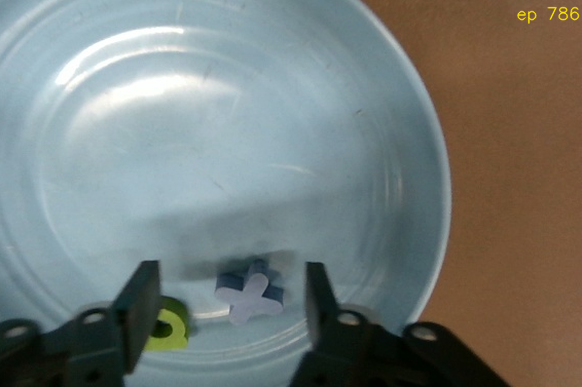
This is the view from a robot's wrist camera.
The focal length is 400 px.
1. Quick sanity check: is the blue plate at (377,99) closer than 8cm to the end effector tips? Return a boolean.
False
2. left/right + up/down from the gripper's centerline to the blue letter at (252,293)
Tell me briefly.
It needs 0.9cm right and 0.0cm up.
